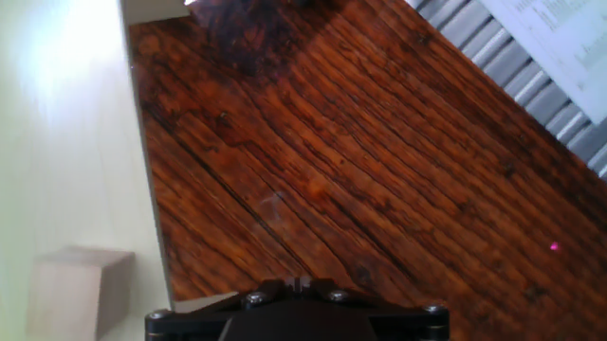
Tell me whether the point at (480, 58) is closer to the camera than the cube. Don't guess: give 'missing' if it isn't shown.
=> Nope
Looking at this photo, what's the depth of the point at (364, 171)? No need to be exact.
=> Approximately 589 mm
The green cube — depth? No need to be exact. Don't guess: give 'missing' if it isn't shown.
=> missing
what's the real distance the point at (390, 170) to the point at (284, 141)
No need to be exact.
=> Approximately 151 mm
